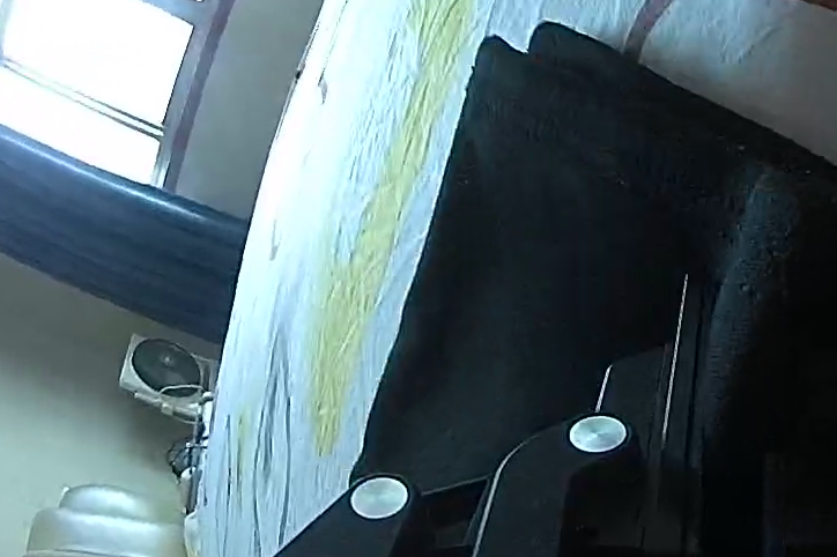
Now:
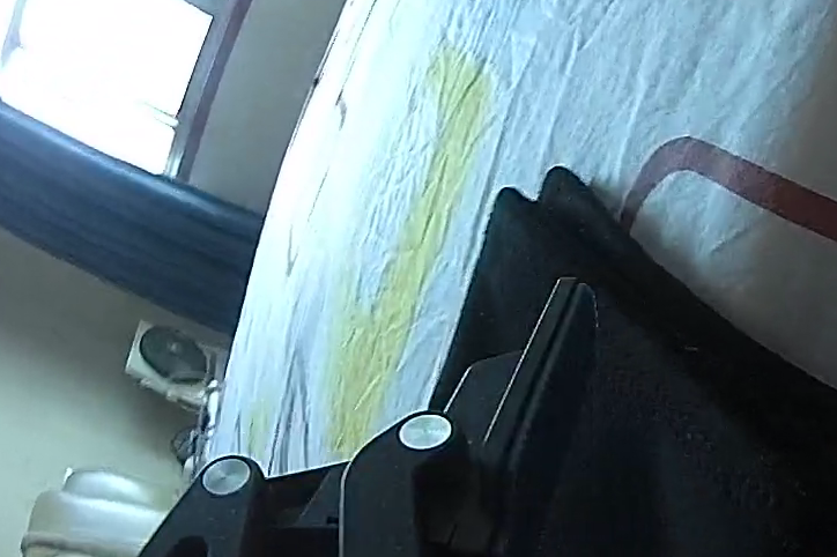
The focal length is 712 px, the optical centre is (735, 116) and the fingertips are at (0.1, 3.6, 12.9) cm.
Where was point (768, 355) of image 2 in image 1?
[814, 167]
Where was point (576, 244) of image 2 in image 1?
[575, 78]
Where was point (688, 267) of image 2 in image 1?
[711, 82]
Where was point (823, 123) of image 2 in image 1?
out of view
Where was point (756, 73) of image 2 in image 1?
out of view
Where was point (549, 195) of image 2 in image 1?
[541, 46]
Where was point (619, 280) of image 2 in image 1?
[630, 102]
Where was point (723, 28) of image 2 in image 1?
out of view
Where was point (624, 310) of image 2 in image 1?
[642, 126]
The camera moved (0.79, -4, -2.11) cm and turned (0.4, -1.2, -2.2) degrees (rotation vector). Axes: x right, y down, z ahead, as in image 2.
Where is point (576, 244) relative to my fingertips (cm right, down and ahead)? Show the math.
Match in image 1: (575, 78)
Lens distortion: small
With the camera's turn undone = (575, 78) rotated by (-0.4, 1.2, 2.2) degrees = (592, 77)
Shift in y = 77 - 244 = -167 px
Pixels from centre = 77 - 116 = -39 px
Depth = (focal length * move down - pixels from centre * move ahead) / shift = (712 * (-4) - (-39) * (-2.11)) / (-167) = (-2848 - 82.29) / (-167) = -2930.29 / (-167) = 17.5 cm
Right of the camera = (x - centre x) * depth / focal length = (576 - 735) * 17.5 / 712 = -3.9 cm
Down from the camera = (y - centre y) * depth / focal length = (244 - 116) * 17.5 / 712 = 3.1 cm
From the fingertips = (right, down, depth) - fingertips = (-3.9, 3.1, 17.5) - (0.1, 3.6, 12.9) = (-4.0, -0.5, 4.6) cm
Would closing now pinch that exact spot? no
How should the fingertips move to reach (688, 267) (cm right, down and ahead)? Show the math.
Match in image 1: (711, 82)
Lens distortion: small
With the camera's turn undone = (711, 82) rotated by (-0.4, 1.2, 2.2) degrees = (727, 86)
Shift in y = 86 - 267 = -181 px
Pixels from centre = 86 - 116 = -30 px
Depth = (focal length * move down - pixels from centre * move ahead) / shift = (712 * (-4) - (-30) * (-2.11)) / (-181) = (-2848 - 63.3) / (-181) = -2911.3 / (-181) = 16.1 cm
Right of the camera = (x - centre x) * depth / focal length = (688 - 735) * 16.1 / 712 = -1.1 cm
Down from the camera = (y - centre y) * depth / focal length = (267 - 116) * 16.1 / 712 = 3.4 cm
From the fingertips = (right, down, depth) - fingertips = (-1.1, 3.4, 16.1) - (0.1, 3.6, 12.9) = (-1.2, -0.2, 3.2) cm
Would closing now pinch that exact spot? no
